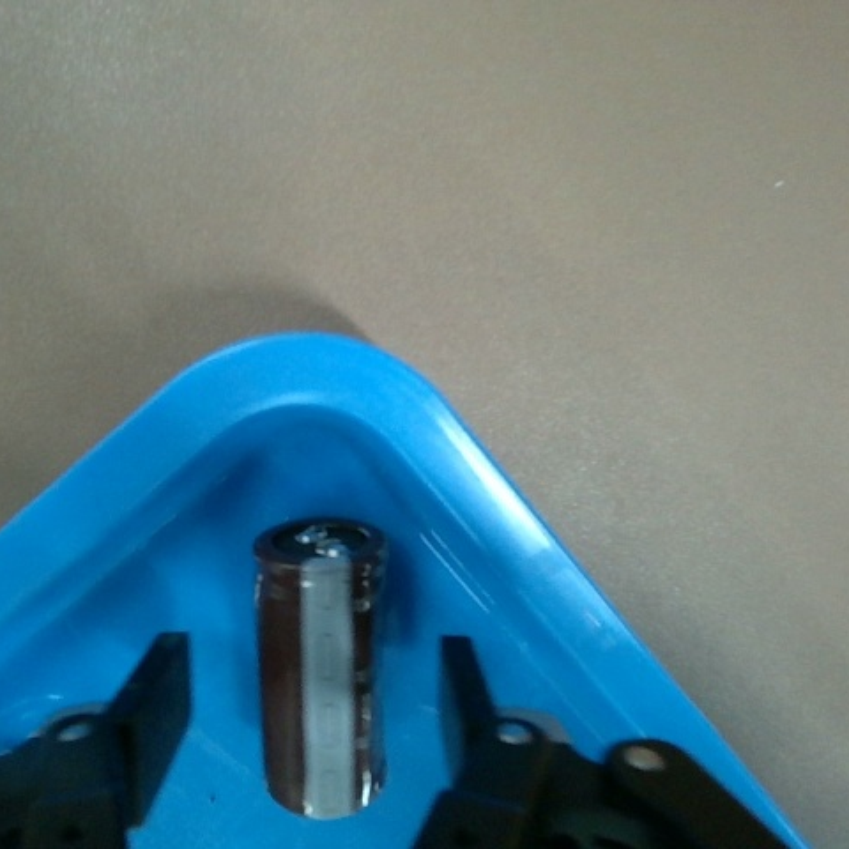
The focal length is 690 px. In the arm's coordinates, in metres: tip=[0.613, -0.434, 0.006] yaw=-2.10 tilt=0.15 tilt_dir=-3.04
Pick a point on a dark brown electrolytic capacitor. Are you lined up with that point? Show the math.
Dark brown electrolytic capacitor: at (322, 681)
Spot straight below the gripper: (312, 691)
Gap right in the image ≈ 0.002 m
Gap up in the image ≈ 0.016 m
Image right, in the arm's axes = (cos(yaw), sin(yaw)) = (cos(-2.10), sin(-2.10)) = (-0.505, -0.863)
Image up, in the arm's axes = (-sin(yaw), cos(yaw)) = (0.863, -0.505)
Move = gap right × image right + gap up × image up = 0.002 × (-0.505, -0.863) + 0.016 × (0.863, -0.505) = (0.013, -0.010) m
Goal = tip + move = (0.613, -0.434) + (0.013, -0.010) = (0.626, -0.444) m
Distance to move = √(0.013² + (-0.010)²) = 0.016 m
Lined up (within 0.02 m)? 0.016 < 0.02, so yes
